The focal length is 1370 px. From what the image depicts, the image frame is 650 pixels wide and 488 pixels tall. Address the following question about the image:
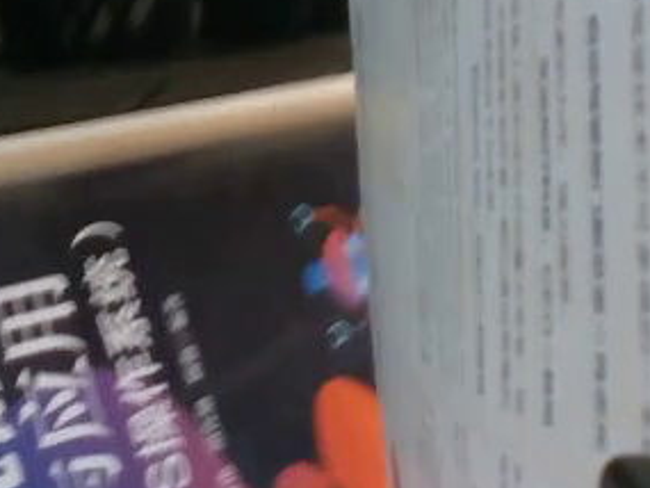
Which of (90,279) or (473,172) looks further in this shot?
(90,279)

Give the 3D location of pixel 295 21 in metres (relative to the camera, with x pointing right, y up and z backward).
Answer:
(-0.010, 0.078, -0.479)

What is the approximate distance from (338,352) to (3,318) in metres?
0.104

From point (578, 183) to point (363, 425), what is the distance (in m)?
0.283

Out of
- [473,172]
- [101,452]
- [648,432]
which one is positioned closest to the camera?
[648,432]

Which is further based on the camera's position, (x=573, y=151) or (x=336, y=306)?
(x=336, y=306)

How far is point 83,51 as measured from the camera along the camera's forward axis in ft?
1.425

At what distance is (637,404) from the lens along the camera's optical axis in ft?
0.398

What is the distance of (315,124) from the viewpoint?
0.433m

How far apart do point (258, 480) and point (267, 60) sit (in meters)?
0.125

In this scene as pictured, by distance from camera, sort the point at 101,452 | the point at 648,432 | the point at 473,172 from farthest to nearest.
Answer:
the point at 101,452 > the point at 473,172 > the point at 648,432

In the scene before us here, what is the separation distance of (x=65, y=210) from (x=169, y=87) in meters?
0.048

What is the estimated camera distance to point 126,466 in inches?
14.58

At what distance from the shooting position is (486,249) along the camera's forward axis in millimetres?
167

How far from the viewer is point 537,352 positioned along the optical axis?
15.0 centimetres

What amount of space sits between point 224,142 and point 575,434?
0.933ft

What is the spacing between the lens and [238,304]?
15.80 inches

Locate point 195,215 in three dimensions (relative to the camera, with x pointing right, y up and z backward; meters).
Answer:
(-0.038, 0.008, -0.403)

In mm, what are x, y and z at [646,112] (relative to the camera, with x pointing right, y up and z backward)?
(27, 11, -117)

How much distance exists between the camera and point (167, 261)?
0.393 m

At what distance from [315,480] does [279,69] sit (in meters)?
0.124

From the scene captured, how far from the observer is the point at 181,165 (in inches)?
15.89
